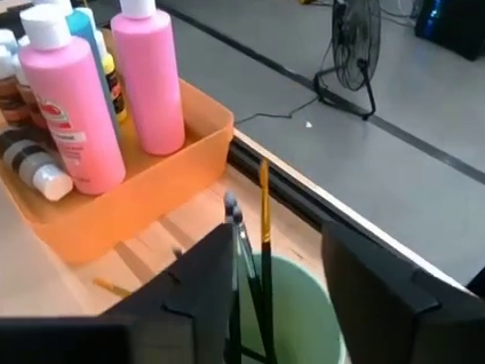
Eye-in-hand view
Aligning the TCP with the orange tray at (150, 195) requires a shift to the left.
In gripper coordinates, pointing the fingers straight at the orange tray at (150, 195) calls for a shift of 9.1 cm left and 6.8 cm down.
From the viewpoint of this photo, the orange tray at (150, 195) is 30.1 cm away.
